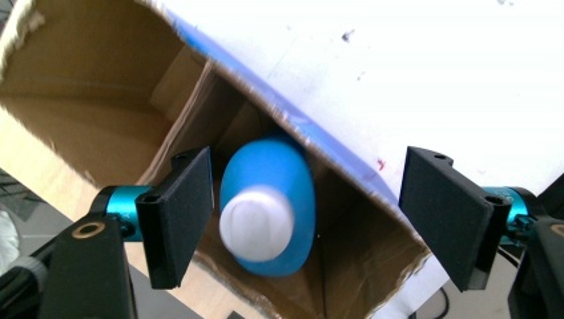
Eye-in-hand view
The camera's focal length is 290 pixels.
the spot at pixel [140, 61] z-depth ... 10.4 inches
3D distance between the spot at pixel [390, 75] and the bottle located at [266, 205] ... 8.9 inches
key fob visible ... N
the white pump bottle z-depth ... not in this picture
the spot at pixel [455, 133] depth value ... 11.5 inches
